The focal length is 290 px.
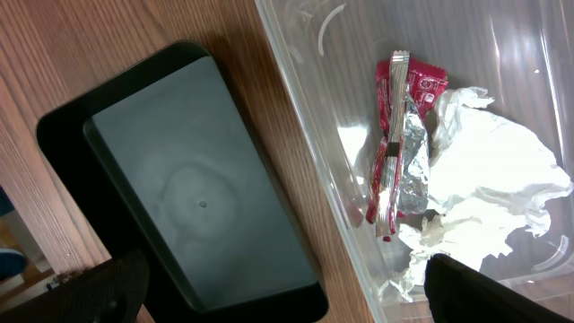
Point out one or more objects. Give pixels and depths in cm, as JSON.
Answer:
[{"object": "red wrapper", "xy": [394, 135], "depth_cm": 19.4}, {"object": "black tray", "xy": [198, 197], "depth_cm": 29.8}]

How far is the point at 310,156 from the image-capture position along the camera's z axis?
269 mm

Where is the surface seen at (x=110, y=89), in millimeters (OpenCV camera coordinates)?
(-153, -63, 250)

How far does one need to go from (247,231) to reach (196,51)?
6.99 inches

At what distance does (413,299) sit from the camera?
29.2cm

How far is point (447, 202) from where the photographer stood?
237mm

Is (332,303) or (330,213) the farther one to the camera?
(332,303)

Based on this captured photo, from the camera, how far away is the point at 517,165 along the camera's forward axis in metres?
0.217

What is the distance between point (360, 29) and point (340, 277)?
0.779 ft

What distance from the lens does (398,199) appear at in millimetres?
217

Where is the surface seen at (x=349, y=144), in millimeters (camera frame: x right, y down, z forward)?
(55, -16, 259)

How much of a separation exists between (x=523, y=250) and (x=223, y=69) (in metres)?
0.317

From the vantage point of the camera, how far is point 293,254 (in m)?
0.301

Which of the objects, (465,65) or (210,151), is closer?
(465,65)

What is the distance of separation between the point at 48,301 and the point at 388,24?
25.1 centimetres

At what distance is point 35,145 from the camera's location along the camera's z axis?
0.309 m

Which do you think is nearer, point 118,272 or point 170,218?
point 118,272

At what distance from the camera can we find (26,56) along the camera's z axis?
0.279m
